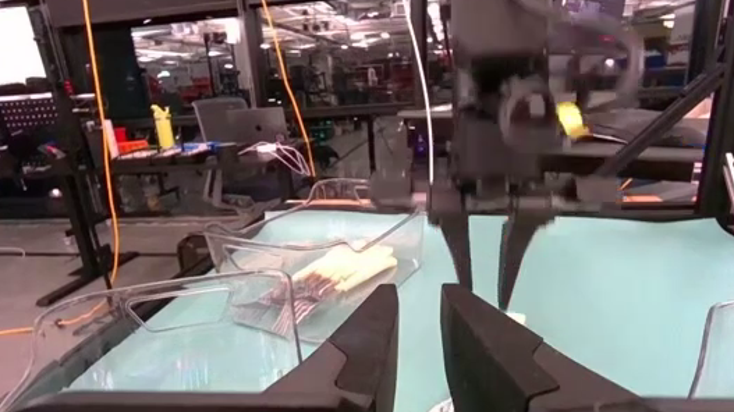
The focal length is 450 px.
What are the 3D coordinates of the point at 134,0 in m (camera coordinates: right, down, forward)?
(-1.558, -1.375, 3.078)

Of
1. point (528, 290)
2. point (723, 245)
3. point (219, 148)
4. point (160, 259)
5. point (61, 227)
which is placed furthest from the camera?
point (61, 227)

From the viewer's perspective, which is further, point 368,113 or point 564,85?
point 368,113

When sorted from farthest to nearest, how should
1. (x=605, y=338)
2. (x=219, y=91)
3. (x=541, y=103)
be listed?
(x=219, y=91)
(x=605, y=338)
(x=541, y=103)

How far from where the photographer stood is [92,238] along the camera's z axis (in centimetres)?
273.3

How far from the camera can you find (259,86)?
3215 mm

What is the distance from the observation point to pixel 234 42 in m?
3.309

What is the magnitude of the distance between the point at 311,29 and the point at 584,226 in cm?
321.3

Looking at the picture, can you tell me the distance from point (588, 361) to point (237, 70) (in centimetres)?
338.7

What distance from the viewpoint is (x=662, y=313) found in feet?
1.439

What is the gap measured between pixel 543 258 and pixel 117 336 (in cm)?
51.1

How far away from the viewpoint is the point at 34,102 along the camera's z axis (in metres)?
2.131

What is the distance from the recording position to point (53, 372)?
1.285 ft

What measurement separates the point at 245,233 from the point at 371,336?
0.688 m

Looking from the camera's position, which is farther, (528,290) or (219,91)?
(219,91)

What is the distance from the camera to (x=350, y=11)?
3.455 m

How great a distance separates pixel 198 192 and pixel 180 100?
0.698m

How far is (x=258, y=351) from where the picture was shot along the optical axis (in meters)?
0.427

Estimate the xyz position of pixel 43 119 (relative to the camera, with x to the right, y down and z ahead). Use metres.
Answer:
(-1.522, -0.409, 2.147)

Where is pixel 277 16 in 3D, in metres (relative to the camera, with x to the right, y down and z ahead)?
(-0.674, -1.438, 3.473)

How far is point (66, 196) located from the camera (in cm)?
260.7

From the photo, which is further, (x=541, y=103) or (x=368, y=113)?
(x=368, y=113)

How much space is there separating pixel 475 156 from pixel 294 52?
11.431ft
